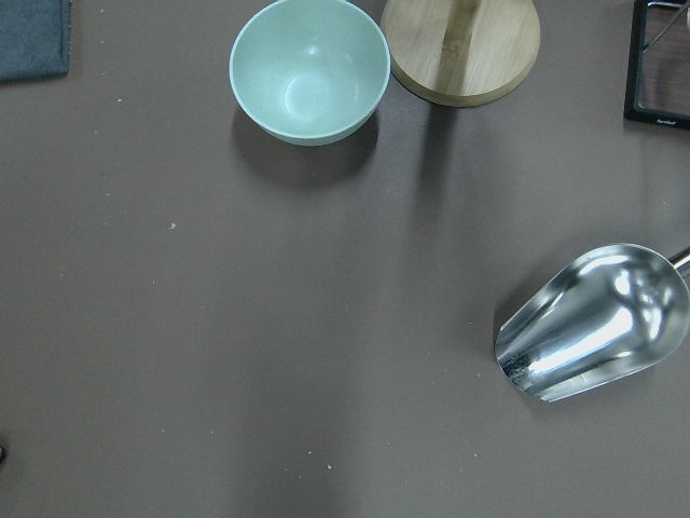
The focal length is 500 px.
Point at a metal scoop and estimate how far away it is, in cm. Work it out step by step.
Location: (593, 322)
Endpoints: (574, 260), (623, 378)
Span in pixels = sqrt((623 - 574)^2 + (378 - 260)^2) = 128 px
Physical span: about 9.7 cm
Distance = focal length * physical span / span in pixels = 500 * 9.7 / 128 = 37.9 cm
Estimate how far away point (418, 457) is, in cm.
40.3
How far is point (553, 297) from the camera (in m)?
0.398
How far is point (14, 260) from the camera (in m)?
0.447
